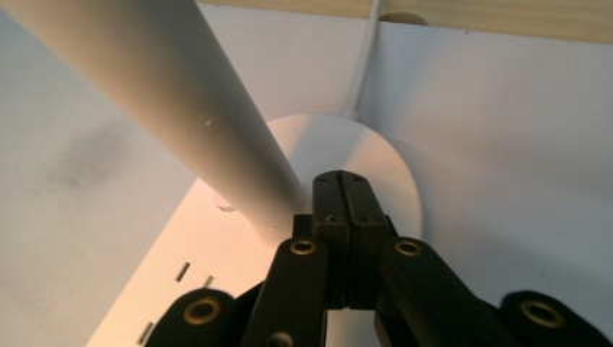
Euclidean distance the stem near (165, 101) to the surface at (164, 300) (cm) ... 9.4
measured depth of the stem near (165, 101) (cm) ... 5.4
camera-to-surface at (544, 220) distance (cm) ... 12.5
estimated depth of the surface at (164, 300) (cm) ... 11.9
